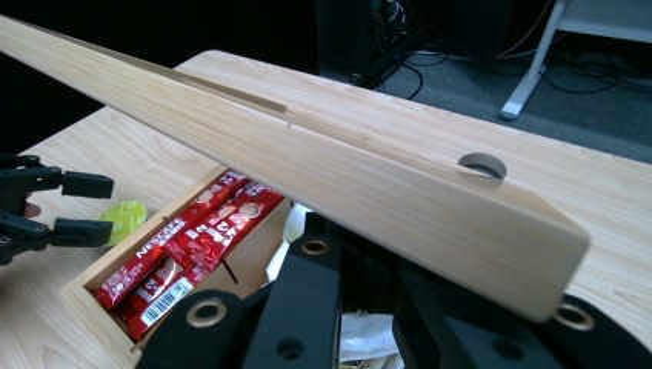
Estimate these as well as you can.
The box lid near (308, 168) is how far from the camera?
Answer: Estimated at 7.1 cm.
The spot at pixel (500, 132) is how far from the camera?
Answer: Estimated at 40.1 cm.
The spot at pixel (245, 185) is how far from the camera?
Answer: Estimated at 28.5 cm.
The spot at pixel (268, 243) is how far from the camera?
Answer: Estimated at 26.0 cm.
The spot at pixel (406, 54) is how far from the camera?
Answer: Estimated at 184.6 cm.
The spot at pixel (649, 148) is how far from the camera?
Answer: Estimated at 122.6 cm.
